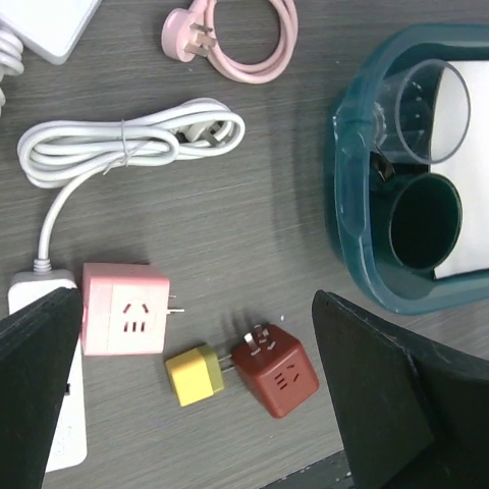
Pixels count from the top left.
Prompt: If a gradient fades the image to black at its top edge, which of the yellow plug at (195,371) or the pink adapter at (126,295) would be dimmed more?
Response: The pink adapter

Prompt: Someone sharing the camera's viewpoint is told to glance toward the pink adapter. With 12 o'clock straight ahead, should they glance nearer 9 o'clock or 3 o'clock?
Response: 9 o'clock

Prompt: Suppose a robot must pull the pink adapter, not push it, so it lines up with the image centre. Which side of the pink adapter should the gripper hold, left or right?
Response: Right

